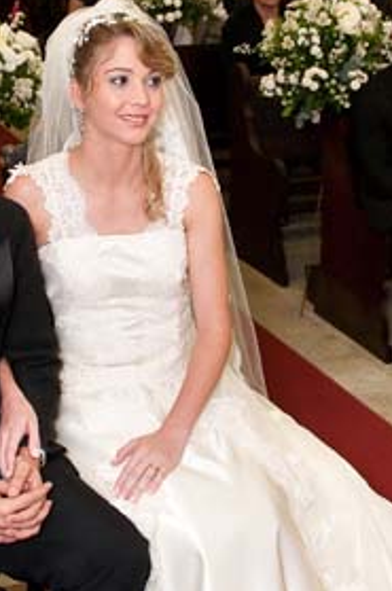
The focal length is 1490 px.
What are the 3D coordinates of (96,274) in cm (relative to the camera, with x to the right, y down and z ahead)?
(-23, -5, 350)

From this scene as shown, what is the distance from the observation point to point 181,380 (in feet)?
11.7

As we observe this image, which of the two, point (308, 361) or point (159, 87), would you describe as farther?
point (308, 361)

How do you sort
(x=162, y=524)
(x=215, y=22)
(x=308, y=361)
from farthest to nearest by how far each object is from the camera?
(x=215, y=22), (x=308, y=361), (x=162, y=524)

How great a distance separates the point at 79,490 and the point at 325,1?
3.73m

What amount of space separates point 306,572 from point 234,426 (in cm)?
43

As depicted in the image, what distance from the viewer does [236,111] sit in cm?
731

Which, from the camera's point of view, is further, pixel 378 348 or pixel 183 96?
pixel 378 348

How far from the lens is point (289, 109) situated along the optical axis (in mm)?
6367

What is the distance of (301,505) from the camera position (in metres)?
3.44

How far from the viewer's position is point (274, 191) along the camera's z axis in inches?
275

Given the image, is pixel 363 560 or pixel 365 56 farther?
pixel 365 56

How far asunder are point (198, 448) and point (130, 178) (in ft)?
2.21

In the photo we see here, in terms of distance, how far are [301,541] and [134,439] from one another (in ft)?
1.40

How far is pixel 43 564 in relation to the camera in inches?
121

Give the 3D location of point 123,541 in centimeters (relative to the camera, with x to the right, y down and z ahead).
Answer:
(-15, 50, 306)

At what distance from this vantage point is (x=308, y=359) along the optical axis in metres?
6.11

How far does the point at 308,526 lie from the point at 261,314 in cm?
322

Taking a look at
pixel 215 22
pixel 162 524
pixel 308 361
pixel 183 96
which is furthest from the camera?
pixel 215 22

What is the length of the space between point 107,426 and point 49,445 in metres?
0.19

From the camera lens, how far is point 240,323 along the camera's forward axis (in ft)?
13.9

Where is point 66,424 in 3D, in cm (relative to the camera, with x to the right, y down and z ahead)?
(-30, 29, 342)

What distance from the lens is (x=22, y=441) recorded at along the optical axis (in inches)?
124
